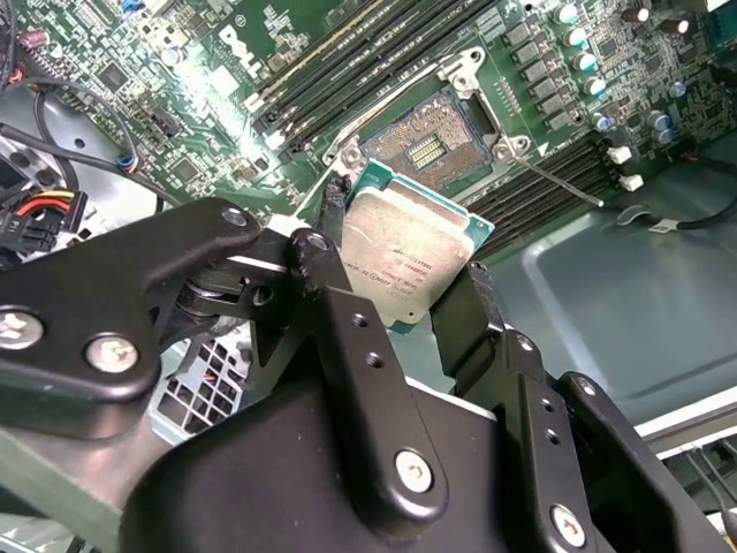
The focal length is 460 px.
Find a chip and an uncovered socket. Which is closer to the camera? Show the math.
Chip: at (405, 255), depth ≈ 14.1 cm
Uncovered socket: at (430, 136), depth ≈ 25.5 cm
Comparison: 14.1 < 25.5
Closer: chip
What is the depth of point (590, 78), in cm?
23.9
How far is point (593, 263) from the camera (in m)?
0.258
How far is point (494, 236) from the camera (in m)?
0.287
